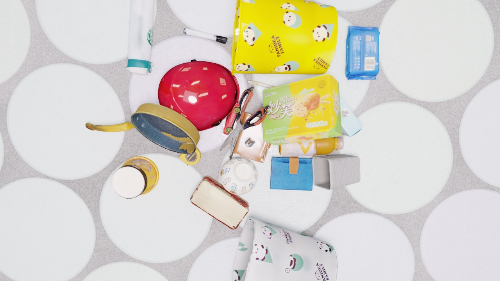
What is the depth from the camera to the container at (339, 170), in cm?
105.5
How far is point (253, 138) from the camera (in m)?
1.067
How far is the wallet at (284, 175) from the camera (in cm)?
109.3
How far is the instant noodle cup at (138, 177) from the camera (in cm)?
105.0
